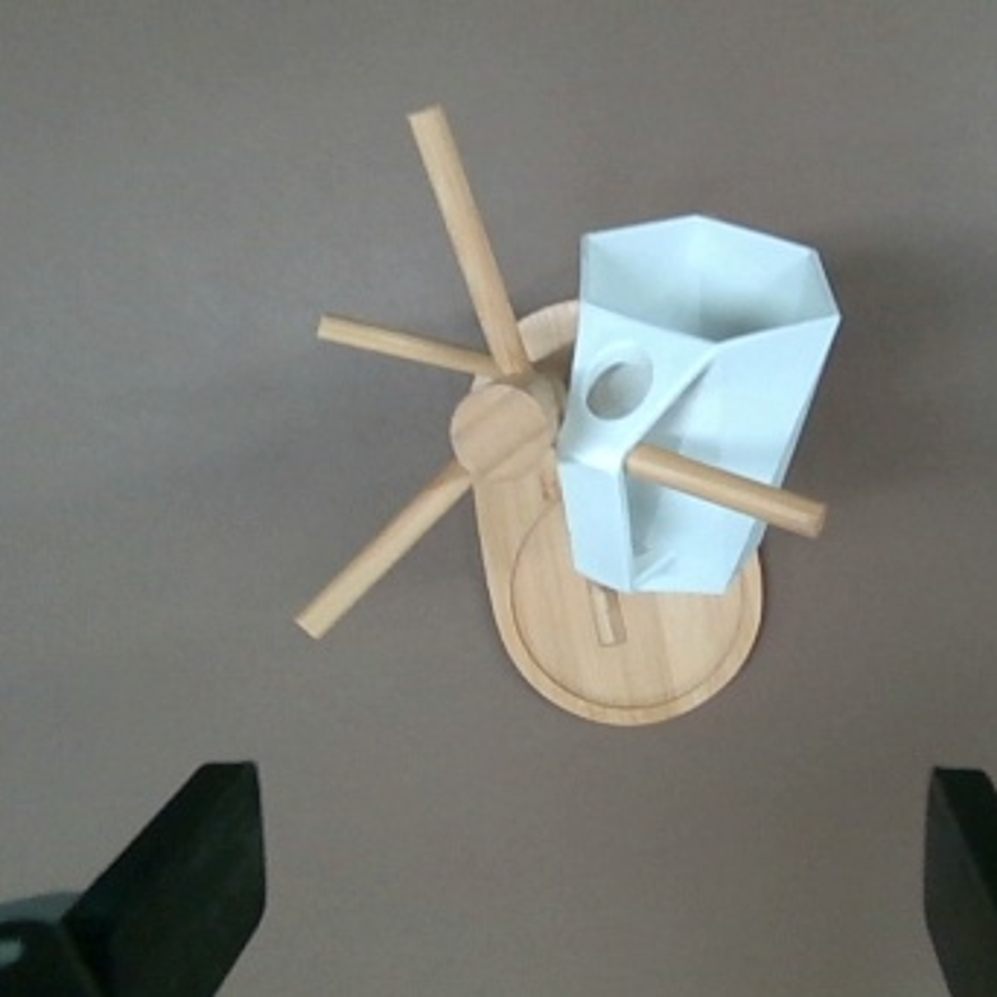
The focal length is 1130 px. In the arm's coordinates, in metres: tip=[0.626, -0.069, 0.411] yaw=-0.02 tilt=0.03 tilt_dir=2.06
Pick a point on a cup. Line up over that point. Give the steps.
Cup: pixel (712, 374)
Where the gripper would land: (641, 571)
Error right in the picture: about 0.023 m
Error up in the picture: about 0.062 m
Picture right, in the arm's axes = (cos(yaw), sin(yaw)) = (cos(-0.02), sin(-0.02)) = (1.000, -0.020)
Picture up, in the arm's axes = (-sin(yaw), cos(yaw)) = (0.020, 1.000)
Move = error right * picture right + error up * picture up = 0.023 * (1.000, -0.020) + 0.062 * (0.020, 1.000) = (0.024, 0.062) m
Target = tip + move = (0.626, -0.069) + (0.024, 0.062) = (0.650, -0.007) m
Distance to move = sqrt(0.024^2 + 0.062^2) = 0.066 m
Lined up before the move (within 0.02 m)? 0.066 >= 0.02, so no
